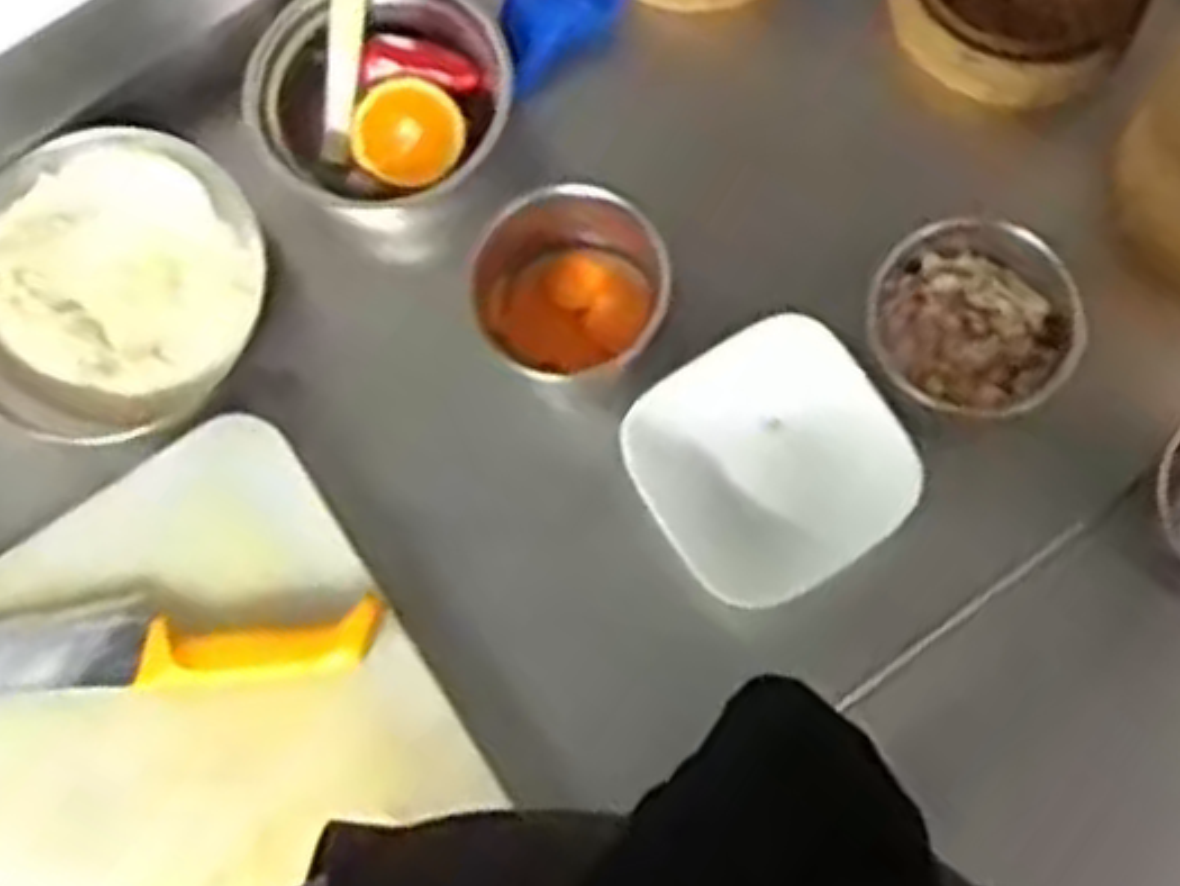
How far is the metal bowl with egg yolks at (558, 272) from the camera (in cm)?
97.7
